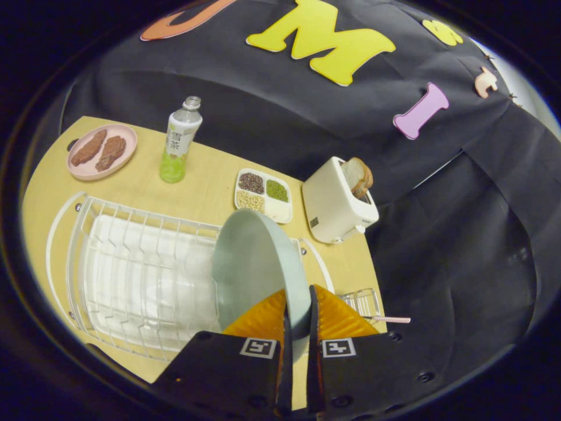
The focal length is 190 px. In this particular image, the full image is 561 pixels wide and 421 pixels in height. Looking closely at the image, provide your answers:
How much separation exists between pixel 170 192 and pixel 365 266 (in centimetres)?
65.1

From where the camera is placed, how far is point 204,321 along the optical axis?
25.5 cm

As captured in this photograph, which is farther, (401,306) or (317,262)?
(401,306)

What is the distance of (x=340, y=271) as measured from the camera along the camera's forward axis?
0.513 metres

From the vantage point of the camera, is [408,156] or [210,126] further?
[408,156]

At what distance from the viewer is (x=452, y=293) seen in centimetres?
47.1

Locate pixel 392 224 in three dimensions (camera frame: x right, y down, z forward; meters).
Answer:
(0.603, 0.084, 0.891)

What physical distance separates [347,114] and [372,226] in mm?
744

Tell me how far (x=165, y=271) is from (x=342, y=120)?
0.690m

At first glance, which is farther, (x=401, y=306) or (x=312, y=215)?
(x=401, y=306)

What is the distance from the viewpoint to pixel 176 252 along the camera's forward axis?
12.27 inches

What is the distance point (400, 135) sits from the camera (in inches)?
22.94

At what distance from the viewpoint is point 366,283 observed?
53.5 cm

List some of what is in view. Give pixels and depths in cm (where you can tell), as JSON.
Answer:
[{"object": "plate", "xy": [254, 266]}, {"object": "wire basket", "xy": [362, 301]}, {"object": "spoon", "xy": [391, 319], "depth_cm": 28.7}, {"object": "toaster", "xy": [336, 204], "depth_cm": 46.0}, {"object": "white dish rack", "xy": [140, 280]}, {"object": "wooden table", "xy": [198, 196], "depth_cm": 42.7}]

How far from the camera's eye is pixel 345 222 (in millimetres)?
450

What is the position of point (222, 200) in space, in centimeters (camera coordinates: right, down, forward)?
(-14.6, -2.8, 45.5)

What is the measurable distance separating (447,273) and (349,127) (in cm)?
82.8

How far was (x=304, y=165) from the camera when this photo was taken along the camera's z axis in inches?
28.41
